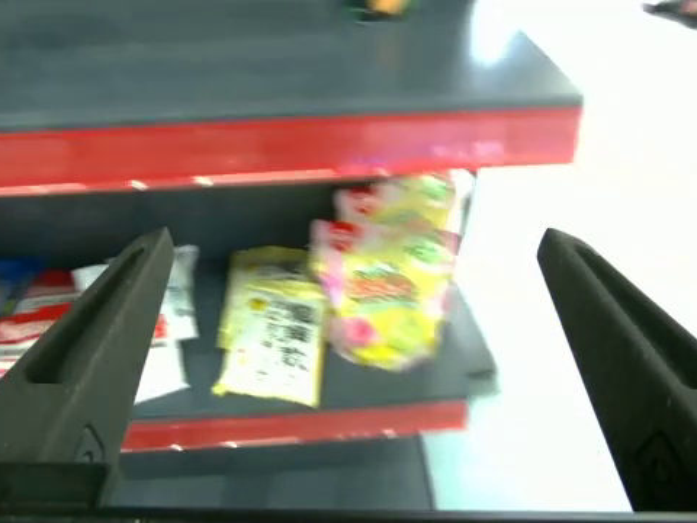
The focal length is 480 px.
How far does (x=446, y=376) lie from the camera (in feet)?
2.193

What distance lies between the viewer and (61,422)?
6.8 cm

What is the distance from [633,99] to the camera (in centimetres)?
223.8

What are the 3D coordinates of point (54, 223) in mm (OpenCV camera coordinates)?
(-466, -61, 732)

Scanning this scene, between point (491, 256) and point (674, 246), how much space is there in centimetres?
66.8

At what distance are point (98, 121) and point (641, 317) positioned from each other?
1.004ft

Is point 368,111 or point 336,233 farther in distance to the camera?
point 336,233

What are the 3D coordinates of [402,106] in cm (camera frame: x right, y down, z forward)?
(3.5, -10.0, 31.3)

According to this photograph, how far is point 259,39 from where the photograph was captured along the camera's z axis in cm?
40.3

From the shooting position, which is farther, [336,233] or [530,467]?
[530,467]

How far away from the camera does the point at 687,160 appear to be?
2.028 metres

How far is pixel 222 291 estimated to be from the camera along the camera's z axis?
74.7 centimetres

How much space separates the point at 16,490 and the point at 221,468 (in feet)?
3.316

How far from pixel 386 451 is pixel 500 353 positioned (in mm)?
522

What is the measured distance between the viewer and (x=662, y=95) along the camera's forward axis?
2.272m

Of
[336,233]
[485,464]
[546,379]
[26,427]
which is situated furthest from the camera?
[546,379]

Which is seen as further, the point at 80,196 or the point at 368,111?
the point at 80,196

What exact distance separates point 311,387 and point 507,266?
1.114 metres

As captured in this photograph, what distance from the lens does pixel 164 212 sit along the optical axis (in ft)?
2.456

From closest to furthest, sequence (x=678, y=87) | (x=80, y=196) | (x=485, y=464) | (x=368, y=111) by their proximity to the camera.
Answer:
(x=368, y=111) < (x=80, y=196) < (x=485, y=464) < (x=678, y=87)

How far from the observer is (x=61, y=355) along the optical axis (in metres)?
0.081

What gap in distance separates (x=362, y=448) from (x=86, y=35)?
87.8 cm

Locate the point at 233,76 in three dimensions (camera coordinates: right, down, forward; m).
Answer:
(-0.084, -0.135, 0.345)
